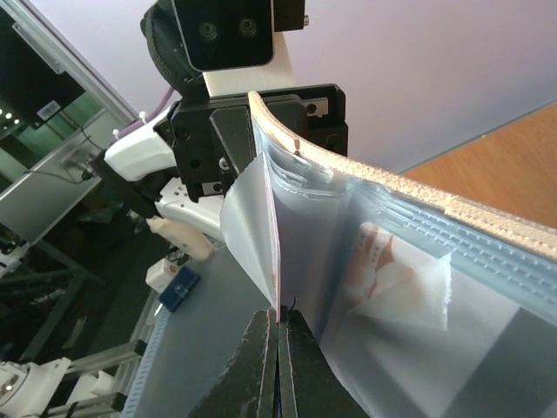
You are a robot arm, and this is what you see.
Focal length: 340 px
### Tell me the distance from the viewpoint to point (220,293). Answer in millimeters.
742

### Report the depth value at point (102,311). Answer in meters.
3.083

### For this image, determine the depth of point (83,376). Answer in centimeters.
83.3

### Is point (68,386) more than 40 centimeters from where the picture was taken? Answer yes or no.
Yes

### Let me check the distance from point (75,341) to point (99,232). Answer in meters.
1.771

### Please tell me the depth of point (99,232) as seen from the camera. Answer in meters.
4.446

